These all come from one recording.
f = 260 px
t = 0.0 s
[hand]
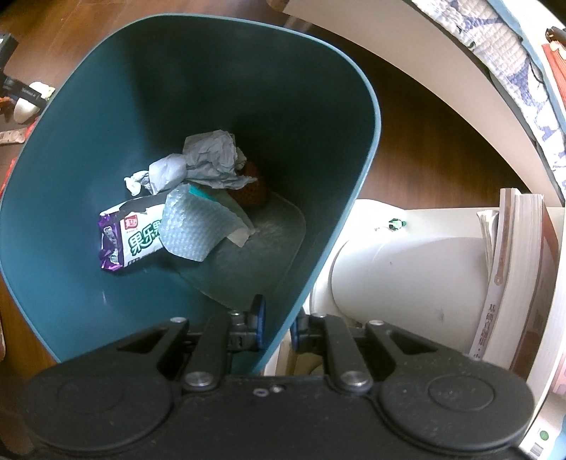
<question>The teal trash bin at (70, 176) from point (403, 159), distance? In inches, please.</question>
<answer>23</answer>
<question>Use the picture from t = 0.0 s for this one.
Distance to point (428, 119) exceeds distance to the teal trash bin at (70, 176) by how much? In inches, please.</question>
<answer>16</answer>
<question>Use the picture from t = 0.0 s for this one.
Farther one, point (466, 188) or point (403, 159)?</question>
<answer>point (466, 188)</answer>
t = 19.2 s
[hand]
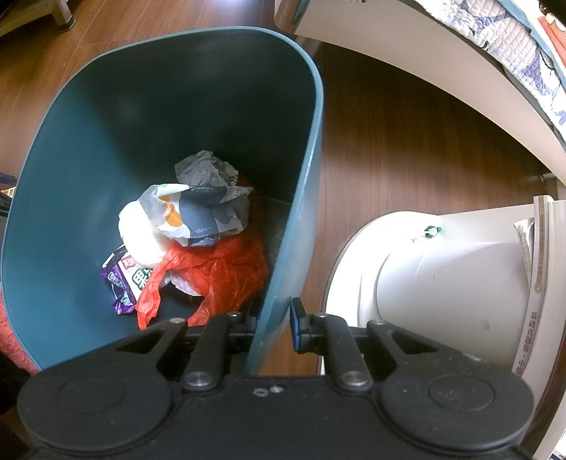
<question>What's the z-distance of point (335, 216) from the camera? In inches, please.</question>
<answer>17</answer>
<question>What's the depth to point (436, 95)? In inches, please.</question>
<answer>21</answer>
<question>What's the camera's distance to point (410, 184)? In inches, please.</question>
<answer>19</answer>
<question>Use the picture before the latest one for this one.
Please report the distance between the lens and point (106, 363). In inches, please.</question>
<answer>2</answer>
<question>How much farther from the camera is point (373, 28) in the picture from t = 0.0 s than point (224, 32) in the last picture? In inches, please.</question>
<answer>4</answer>
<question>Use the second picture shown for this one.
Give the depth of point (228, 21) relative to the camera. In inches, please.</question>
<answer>16</answer>
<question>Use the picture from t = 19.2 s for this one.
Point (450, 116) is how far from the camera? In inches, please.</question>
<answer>21</answer>
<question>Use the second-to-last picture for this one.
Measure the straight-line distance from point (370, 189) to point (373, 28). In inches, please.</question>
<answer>13</answer>
